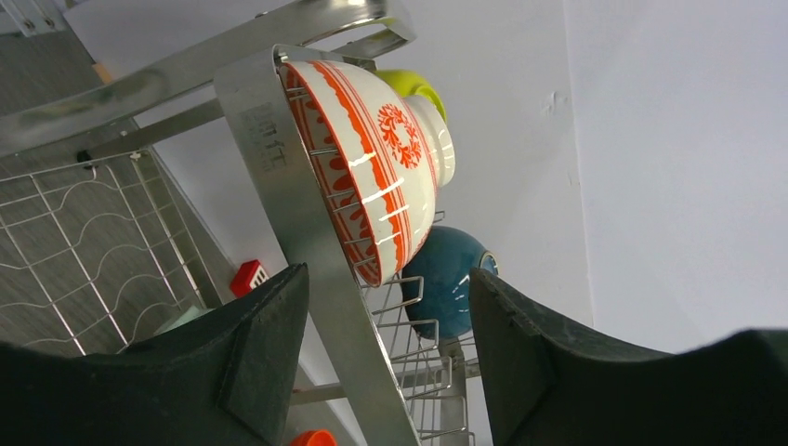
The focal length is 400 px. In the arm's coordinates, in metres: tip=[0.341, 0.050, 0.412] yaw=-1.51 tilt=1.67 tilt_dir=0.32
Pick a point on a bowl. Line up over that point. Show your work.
Bowl: pixel (375, 138)
Spot straight below the gripper: left of the picture
Gap right in the picture: about -0.041 m (as if seen from straight overhead; perspective puts the point's pixel right of the landing spot)
Gap up in the picture: about 0.027 m
Picture right, in the arm's axes = (cos(yaw), sin(yaw)) = (cos(-1.51), sin(-1.51)) = (0.061, -0.998)
Picture up, in the arm's axes = (-sin(yaw), cos(yaw)) = (0.998, 0.061)
Move = gap right * picture right + gap up * picture up = -0.041 * (0.061, -0.998) + 0.027 * (0.998, 0.061) = (0.024, 0.043) m
New position = tip + move = (0.341, 0.050) + (0.024, 0.043) = (0.365, 0.093) m
Length of the move = sqrt(0.024^2 + 0.043^2) = 0.049 m
Lined up before the move (within 0.02 m)? 0.049 >= 0.02, so no
